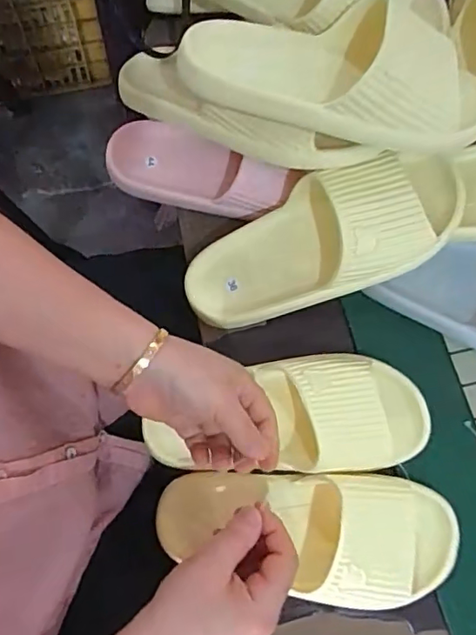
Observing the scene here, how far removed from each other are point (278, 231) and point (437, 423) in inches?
8.85

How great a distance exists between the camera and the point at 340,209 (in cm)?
43.7

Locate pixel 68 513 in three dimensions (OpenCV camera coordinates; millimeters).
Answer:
(-127, 146, 390)

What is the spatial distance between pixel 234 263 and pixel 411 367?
0.191 meters

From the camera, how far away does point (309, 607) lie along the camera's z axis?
44.8 centimetres

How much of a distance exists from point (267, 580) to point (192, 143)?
0.389 m

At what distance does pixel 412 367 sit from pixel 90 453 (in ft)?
0.984

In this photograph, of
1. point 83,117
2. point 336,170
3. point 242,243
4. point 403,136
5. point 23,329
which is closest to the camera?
point 23,329

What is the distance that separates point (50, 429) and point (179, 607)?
0.160m

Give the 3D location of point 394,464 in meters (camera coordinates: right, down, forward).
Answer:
(0.131, 0.124, 0.469)

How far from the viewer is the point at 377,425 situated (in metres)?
0.456

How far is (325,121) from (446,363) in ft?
0.837

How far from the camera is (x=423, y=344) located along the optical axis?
1.688ft

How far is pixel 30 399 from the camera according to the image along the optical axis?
405 mm

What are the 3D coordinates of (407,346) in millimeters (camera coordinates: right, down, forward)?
(156, 27, 515)

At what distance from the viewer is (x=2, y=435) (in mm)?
348

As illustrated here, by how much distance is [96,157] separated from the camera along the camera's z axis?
1.063m

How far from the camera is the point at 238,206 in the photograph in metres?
0.509

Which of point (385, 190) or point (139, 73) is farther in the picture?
point (139, 73)

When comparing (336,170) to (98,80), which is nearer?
(336,170)

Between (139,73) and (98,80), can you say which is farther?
(98,80)

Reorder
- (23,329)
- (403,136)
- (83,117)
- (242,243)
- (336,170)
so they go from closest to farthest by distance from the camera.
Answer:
(23,329) → (403,136) → (336,170) → (242,243) → (83,117)

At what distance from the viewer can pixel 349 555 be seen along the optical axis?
0.407 m
